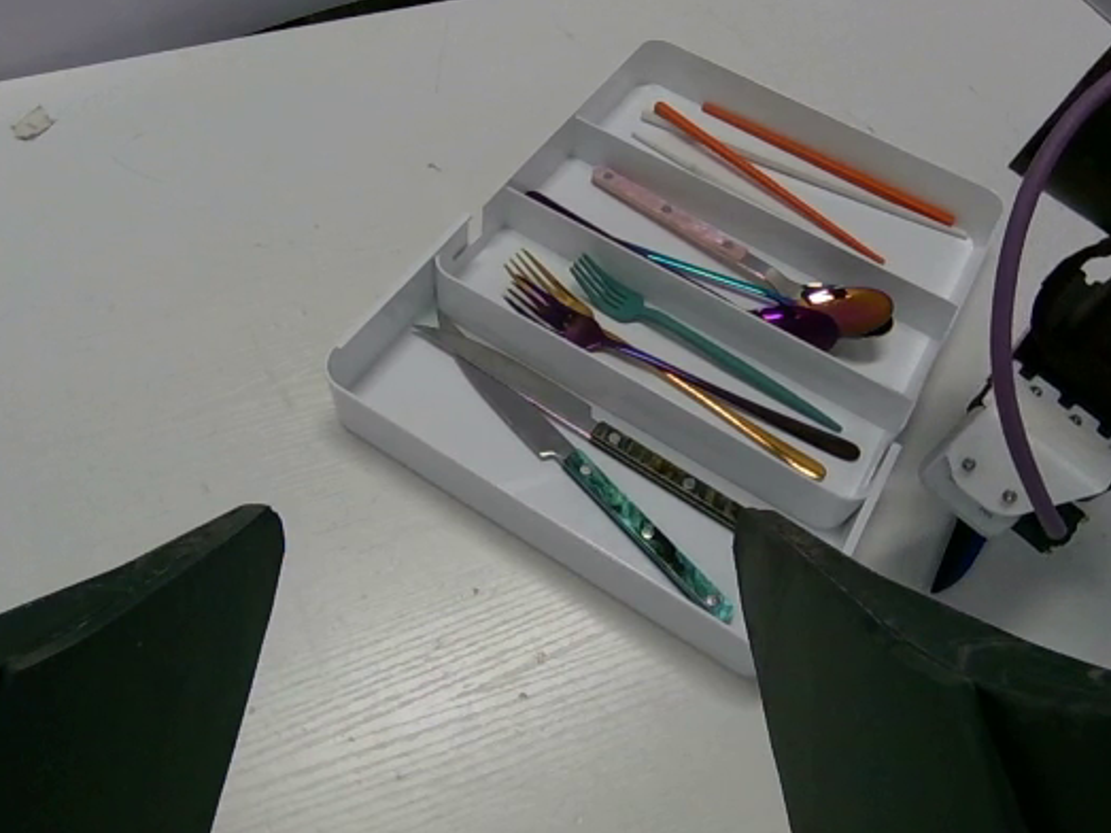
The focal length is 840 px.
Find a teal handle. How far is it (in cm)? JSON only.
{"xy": [580, 468], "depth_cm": 44.0}
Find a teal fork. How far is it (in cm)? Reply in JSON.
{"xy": [614, 298], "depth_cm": 50.0}
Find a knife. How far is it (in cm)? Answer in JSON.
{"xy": [542, 392], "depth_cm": 46.6}
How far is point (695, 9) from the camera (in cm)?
65.8
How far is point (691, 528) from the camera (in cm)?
43.3
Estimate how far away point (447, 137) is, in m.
0.57
